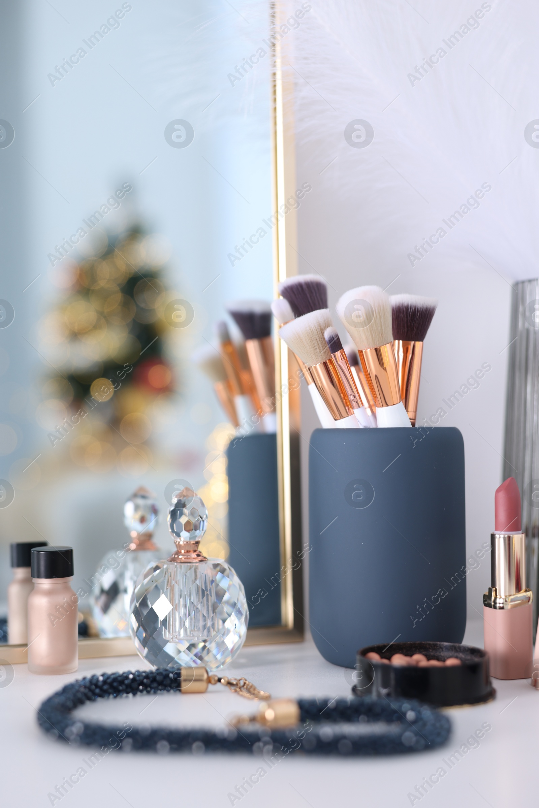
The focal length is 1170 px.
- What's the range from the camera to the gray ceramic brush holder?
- 0.549m.
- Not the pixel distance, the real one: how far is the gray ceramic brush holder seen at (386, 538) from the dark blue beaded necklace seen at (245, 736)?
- 0.134m.
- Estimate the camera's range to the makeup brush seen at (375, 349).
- 0.557m.
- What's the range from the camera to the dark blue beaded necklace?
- 0.451m.
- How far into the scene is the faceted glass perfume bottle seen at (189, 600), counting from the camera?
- 0.554m.
